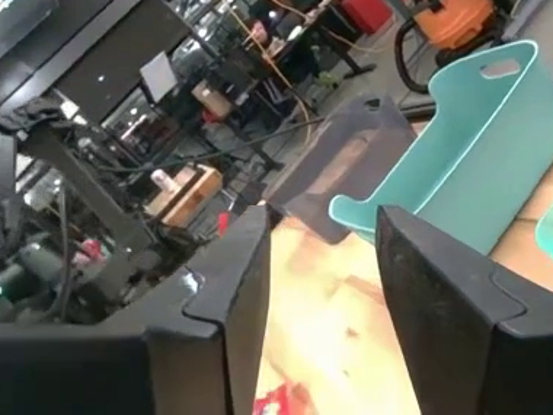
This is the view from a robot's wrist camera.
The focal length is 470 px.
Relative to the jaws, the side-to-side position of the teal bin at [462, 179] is one hundred seven millimetres to the right.
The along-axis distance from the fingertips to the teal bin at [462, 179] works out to two hundred two millimetres.
